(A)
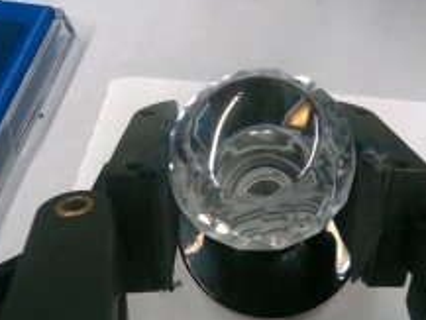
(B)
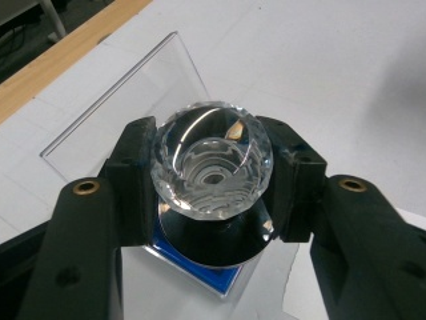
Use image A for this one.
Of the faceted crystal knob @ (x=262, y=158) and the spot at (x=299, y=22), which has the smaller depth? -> The faceted crystal knob @ (x=262, y=158)
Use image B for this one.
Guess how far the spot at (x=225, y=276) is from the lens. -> 7.4 inches
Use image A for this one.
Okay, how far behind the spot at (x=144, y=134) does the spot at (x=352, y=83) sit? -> 2.1 inches
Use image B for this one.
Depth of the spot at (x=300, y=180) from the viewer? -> 3.3 inches
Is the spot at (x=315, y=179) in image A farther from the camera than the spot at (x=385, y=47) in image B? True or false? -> False
